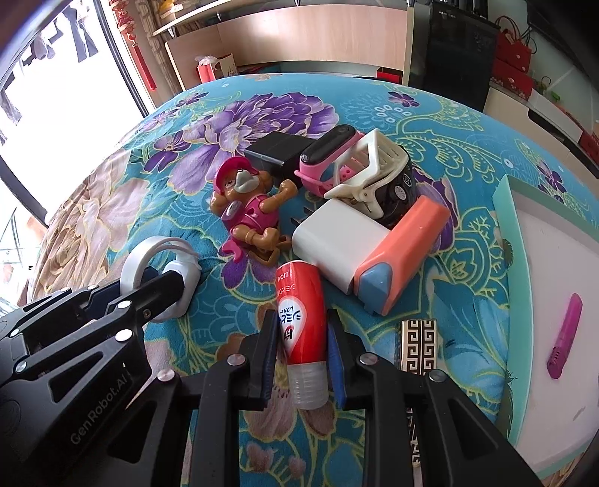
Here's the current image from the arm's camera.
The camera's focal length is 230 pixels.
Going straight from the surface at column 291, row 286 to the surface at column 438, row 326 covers 8.8 cm.
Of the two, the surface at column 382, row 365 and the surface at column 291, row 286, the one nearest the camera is the surface at column 382, row 365.
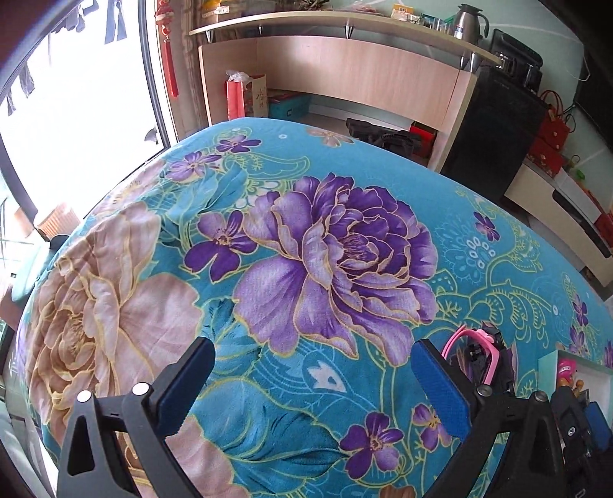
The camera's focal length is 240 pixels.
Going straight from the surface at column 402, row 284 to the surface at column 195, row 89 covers 143.3 cm.
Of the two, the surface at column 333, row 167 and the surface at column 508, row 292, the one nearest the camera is the surface at column 508, row 292.
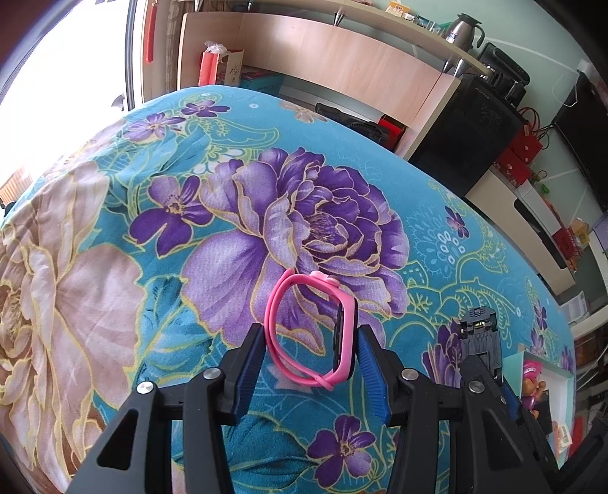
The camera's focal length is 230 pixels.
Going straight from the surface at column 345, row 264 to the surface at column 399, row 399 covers 12.2 cm.
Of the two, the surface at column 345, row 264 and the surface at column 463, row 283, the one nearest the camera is the surface at column 345, row 264.
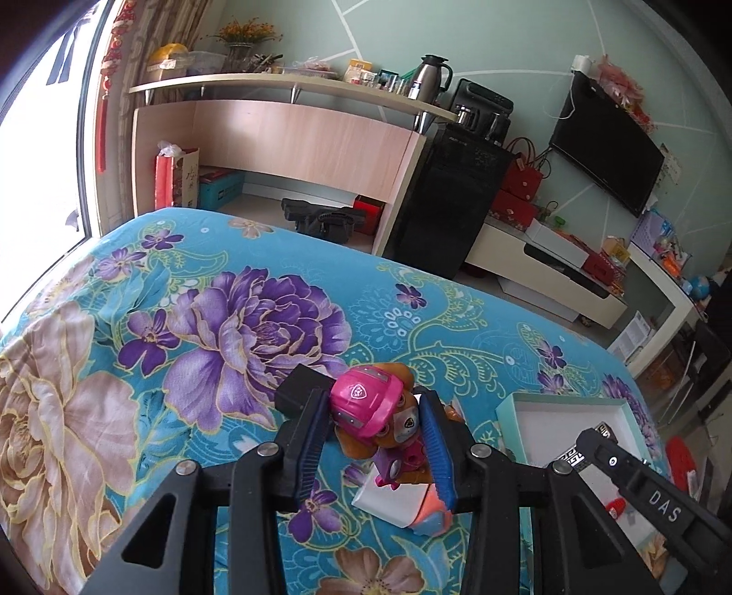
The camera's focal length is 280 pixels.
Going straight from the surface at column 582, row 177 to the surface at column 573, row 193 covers 13.4 cm.
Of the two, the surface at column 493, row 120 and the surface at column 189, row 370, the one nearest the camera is the surface at column 189, row 370.
